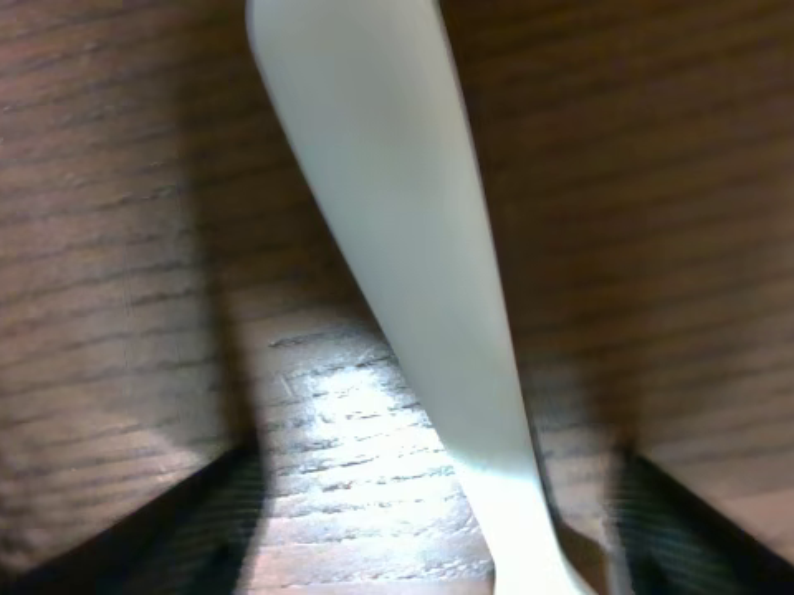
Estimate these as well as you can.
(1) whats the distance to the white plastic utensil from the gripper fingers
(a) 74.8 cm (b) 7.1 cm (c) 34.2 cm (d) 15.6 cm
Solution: (b) 7.1 cm
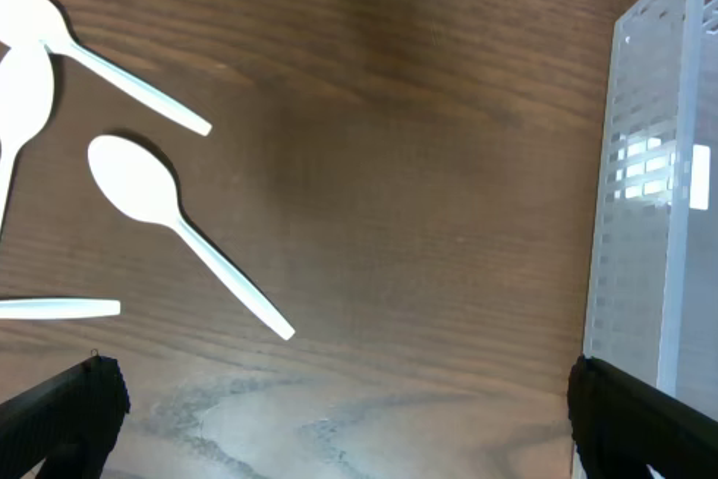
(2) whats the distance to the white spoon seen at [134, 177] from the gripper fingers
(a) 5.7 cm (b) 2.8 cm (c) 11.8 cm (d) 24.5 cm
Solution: (d) 24.5 cm
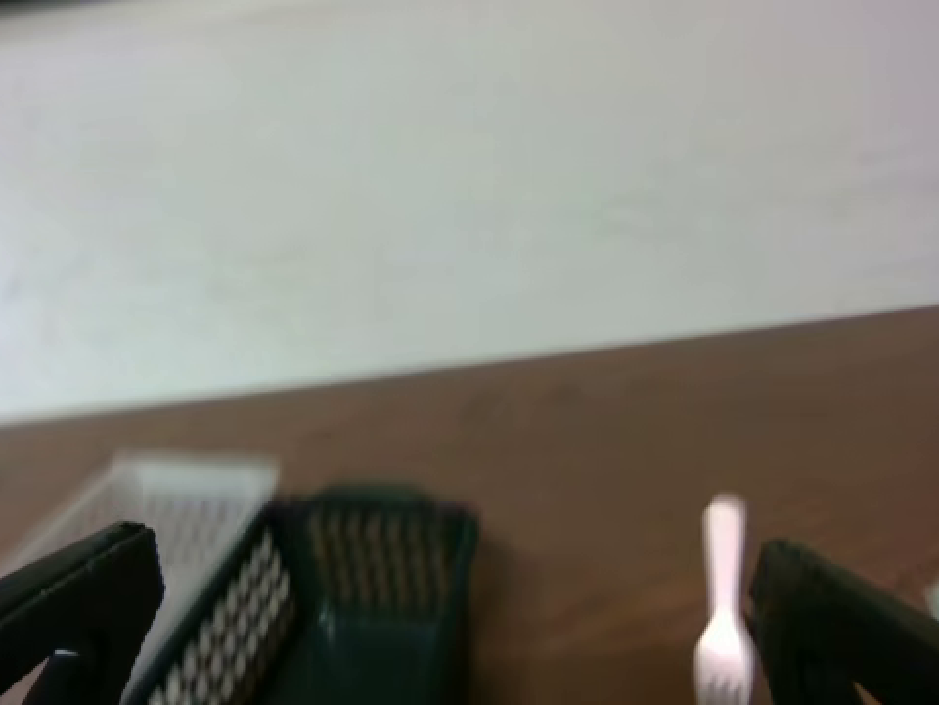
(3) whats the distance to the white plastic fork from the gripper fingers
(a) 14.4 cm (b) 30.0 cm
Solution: (b) 30.0 cm
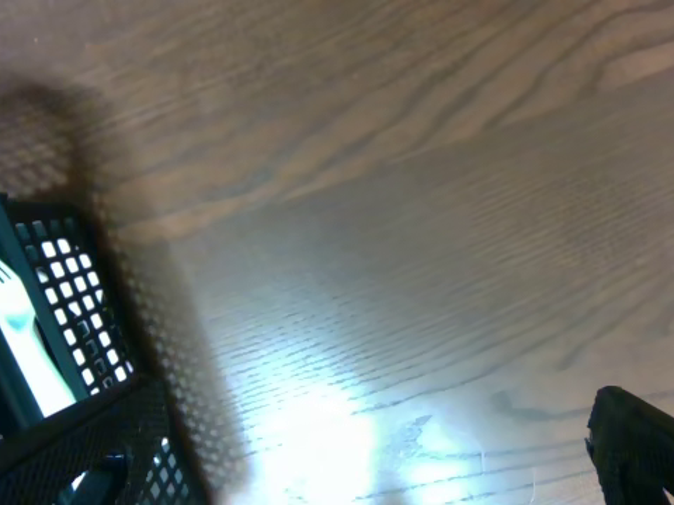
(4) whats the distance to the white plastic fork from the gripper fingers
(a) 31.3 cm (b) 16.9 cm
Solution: (a) 31.3 cm
